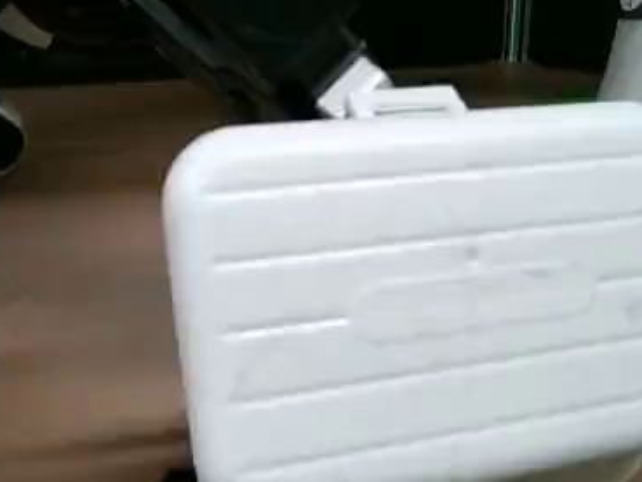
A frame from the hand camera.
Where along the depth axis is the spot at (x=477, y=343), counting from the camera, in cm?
It's about 12.8 centimeters away.
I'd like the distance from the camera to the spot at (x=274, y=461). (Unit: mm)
Maybe 120 millimeters.
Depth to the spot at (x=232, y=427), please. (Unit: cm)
It's roughly 12.0 centimeters from the lens.
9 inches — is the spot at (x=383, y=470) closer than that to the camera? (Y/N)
Y
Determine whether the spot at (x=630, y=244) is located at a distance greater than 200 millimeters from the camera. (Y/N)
N
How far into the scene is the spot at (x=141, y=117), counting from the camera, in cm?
Roughly 78.7 centimeters from the viewpoint.
